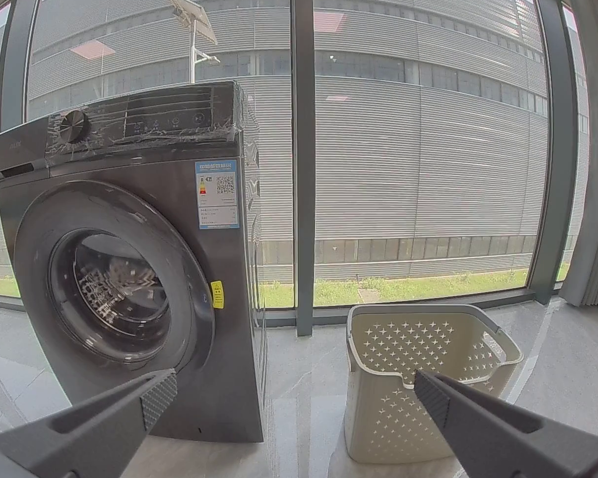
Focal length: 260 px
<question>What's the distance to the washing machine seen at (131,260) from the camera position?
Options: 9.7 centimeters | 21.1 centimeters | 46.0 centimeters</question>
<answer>46.0 centimeters</answer>
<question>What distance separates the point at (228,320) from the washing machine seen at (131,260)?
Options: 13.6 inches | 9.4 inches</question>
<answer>9.4 inches</answer>
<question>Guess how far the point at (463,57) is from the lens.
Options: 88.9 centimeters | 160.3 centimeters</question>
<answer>88.9 centimeters</answer>
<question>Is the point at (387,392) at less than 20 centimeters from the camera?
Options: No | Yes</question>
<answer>No</answer>
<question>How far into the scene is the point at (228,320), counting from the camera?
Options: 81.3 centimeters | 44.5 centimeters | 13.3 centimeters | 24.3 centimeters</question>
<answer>44.5 centimeters</answer>
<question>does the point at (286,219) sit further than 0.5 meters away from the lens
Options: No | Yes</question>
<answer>Yes</answer>
